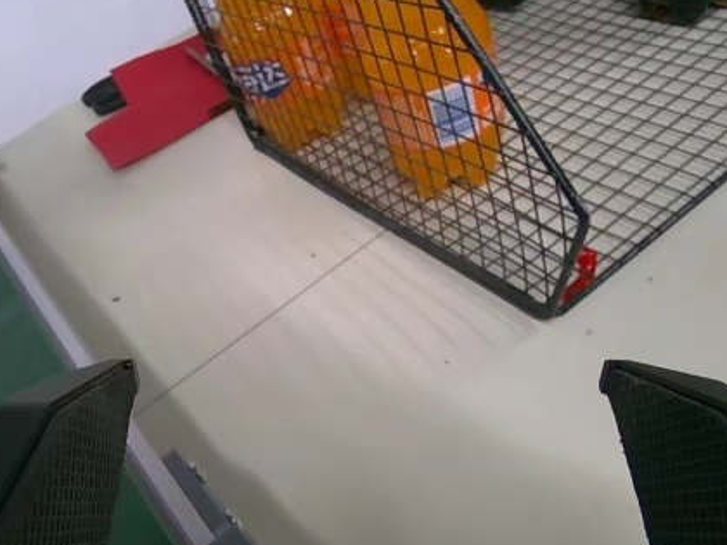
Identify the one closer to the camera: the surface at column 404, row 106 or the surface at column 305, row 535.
surface at column 305, row 535
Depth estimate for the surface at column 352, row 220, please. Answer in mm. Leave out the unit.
373
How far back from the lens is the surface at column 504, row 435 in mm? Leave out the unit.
256
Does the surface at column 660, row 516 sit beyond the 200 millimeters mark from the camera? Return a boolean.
false
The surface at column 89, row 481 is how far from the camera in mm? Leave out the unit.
79
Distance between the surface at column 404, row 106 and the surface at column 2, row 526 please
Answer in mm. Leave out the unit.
293
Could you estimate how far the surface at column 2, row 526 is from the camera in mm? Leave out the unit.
58
